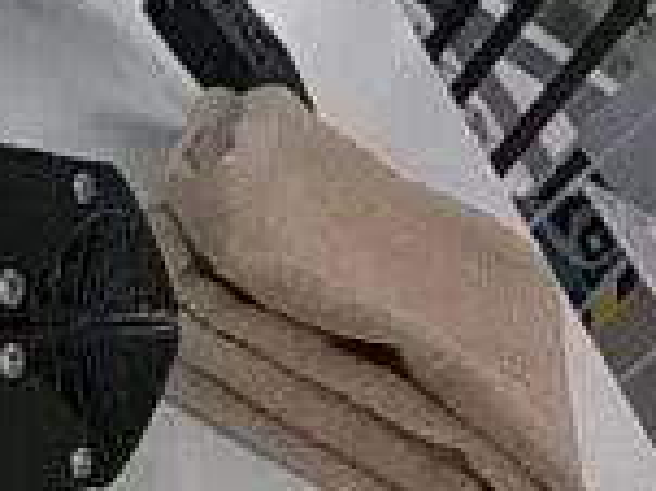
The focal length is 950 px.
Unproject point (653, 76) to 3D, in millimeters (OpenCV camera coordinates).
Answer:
(944, -494, 2661)

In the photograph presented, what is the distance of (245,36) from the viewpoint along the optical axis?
469 mm

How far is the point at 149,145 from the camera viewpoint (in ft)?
1.478

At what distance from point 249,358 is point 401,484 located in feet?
0.225

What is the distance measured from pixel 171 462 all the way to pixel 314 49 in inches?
16.56

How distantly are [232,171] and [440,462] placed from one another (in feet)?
0.398

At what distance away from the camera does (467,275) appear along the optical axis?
38.2 cm

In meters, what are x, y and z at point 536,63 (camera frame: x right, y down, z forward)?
(1.291, -1.122, 5.776)

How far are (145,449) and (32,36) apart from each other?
239 millimetres

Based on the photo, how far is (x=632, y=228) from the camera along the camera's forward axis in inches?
85.94

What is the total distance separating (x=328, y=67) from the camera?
65.7 centimetres

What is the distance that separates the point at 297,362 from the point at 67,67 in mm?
219

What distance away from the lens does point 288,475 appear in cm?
32.1

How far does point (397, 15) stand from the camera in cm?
86.1

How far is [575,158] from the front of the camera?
2868mm

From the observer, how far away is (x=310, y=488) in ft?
1.054

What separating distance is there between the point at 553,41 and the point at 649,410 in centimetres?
505.3

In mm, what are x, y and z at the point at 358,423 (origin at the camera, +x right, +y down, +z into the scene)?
(11, 60, 317)
